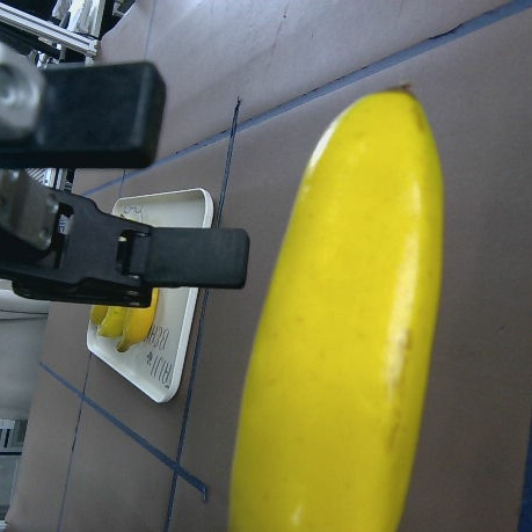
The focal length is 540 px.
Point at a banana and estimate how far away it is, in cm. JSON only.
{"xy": [329, 417], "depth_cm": 10.9}
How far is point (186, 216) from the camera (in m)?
0.70
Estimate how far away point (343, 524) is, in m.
0.11
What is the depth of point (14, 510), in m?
1.21
